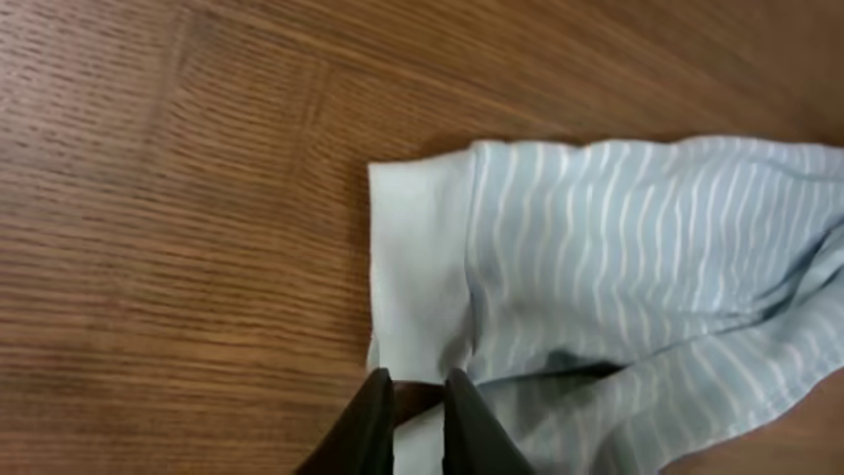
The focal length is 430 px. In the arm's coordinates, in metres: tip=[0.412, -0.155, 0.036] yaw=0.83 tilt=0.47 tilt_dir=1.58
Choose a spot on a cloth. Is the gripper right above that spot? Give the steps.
Cloth: pixel (634, 255)
Where the gripper would land: (371, 326)
Gap right in the image ≈ 0.110 m
Gap up in the image ≈ 0.016 m
Image right, in the arm's axes = (cos(yaw), sin(yaw)) = (cos(0.83), sin(0.83)) = (0.675, 0.738)
Image up, in the arm's axes = (-sin(yaw), cos(yaw)) = (-0.738, 0.675)
Move = gap right · image right + gap up · image up = 0.110 · (0.675, 0.738) + 0.016 · (-0.738, 0.675) = (0.062, 0.092) m
Goal = tip + move = (0.412, -0.155) + (0.062, 0.092) = (0.474, -0.063) m
Length of the move = √(0.062² + 0.092²) = 0.111 m
Lined up (within 0.02 m)? 0.111 ≥ 0.02, so no
